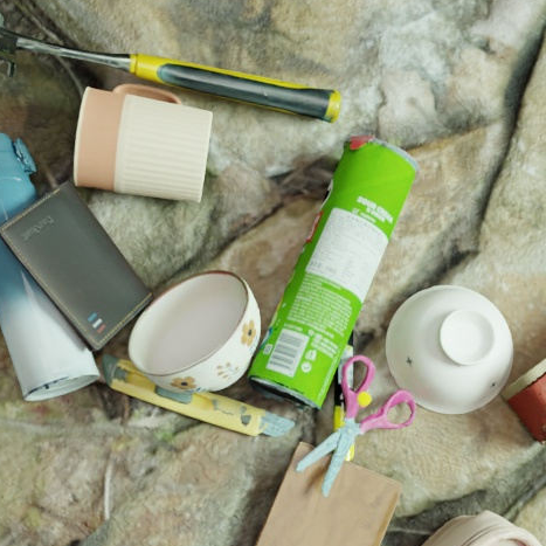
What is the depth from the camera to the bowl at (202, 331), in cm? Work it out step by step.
Opposite edges: (130, 333), (261, 333)
Actual span parallel to the image plane ~ 10.9 cm
Span in the image = 261 - 130 = 131 px
Focal length ~ 1070 px
Distance = focal length * actual span / span in the image = 1070 * 10.9 / 131 = 89.0 cm
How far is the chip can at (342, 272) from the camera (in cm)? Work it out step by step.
Opposite edges: (391, 144), (283, 396)
Actual span parallel to the image plane ~ 23.6 cm
Span in the image = sqrt((391 - 283)**2 + (396 - 144)**2) = 274 px
Distance = focal length * actual span / span in the image = 1070 * 23.6 / 274 = 92.2 cm
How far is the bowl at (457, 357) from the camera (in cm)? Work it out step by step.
Opposite edges: (385, 349), (513, 349)
Actual span parallel to the image plane ~ 11.2 cm
Span in the image = 513 - 385 = 128 px
Distance = focal length * actual span / span in the image = 1070 * 11.2 / 128 = 93.6 cm
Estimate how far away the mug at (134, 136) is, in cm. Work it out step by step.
Opposite edges: (75, 131), (208, 150)
Actual span parallel to the image plane ~ 11.5 cm
Span in the image = sqrt((208 - 75)**2 + (150 - 131)**2) = 134 px
Distance = focal length * actual span / span in the image = 1070 * 11.5 / 134 = 91.8 cm
